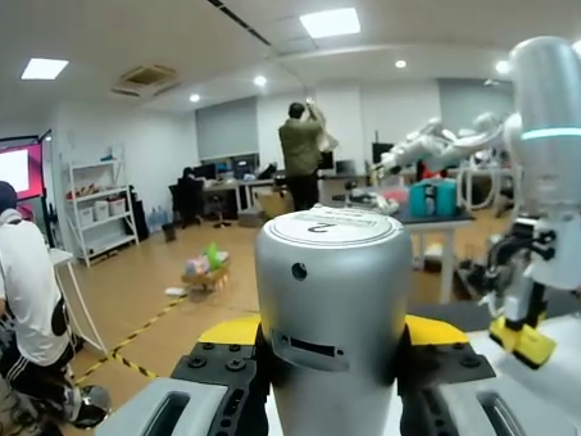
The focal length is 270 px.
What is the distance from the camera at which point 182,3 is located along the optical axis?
67.99 inches

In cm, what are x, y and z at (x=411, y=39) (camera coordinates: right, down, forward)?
(149.1, -236.7, 274.5)

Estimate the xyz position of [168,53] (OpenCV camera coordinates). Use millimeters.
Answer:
(-1625, -1978, 2698)

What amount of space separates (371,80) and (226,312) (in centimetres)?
447.9

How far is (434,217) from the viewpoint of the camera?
122.1 cm

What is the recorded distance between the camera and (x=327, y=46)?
3.134 meters

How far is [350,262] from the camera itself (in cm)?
6.7

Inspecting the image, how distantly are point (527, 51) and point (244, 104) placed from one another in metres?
5.645

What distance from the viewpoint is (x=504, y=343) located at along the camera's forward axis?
10.07 inches

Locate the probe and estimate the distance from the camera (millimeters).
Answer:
(334,345), 70 millimeters

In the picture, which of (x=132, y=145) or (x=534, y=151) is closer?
(x=534, y=151)

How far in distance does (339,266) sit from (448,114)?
5283 millimetres

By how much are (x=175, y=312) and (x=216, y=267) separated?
59.4 cm

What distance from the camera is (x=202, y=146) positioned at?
568.3cm

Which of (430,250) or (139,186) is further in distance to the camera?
(139,186)

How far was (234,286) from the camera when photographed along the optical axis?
2481 millimetres

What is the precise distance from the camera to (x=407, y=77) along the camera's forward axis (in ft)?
13.706

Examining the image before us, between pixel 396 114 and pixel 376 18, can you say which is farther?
pixel 396 114
